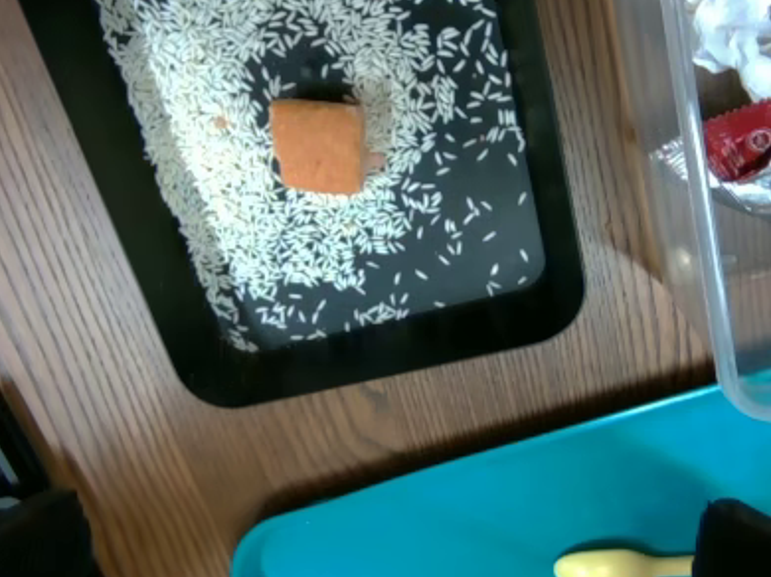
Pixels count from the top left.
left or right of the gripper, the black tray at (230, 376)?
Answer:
left
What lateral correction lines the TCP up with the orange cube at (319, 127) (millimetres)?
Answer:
left by 30
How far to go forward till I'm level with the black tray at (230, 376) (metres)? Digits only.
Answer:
0.195
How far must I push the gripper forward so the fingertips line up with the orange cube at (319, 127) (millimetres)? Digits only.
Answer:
197
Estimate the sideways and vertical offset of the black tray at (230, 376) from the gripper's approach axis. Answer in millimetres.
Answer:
left by 80, down by 102
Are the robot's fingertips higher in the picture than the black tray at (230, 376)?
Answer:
no
